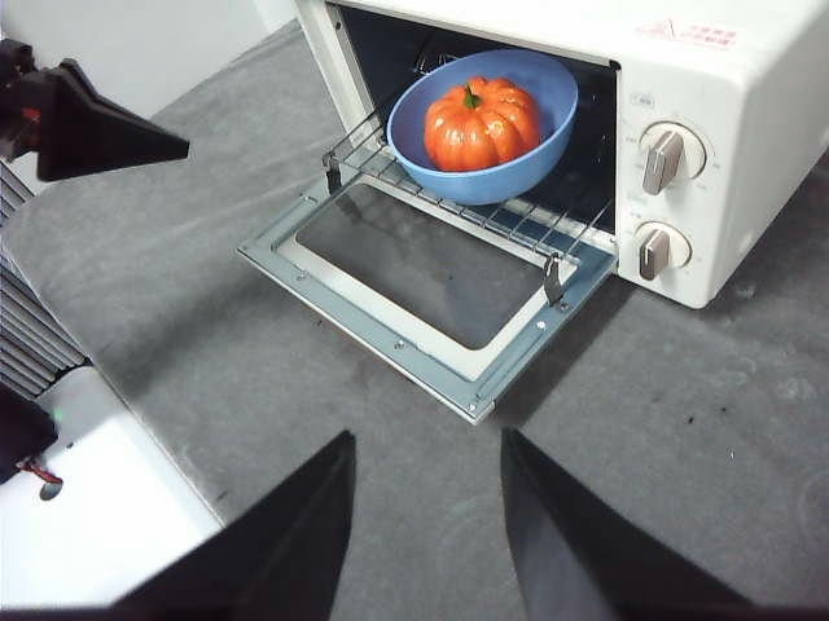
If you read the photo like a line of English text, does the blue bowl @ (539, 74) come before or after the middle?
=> after
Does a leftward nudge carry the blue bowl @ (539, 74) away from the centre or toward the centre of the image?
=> toward the centre
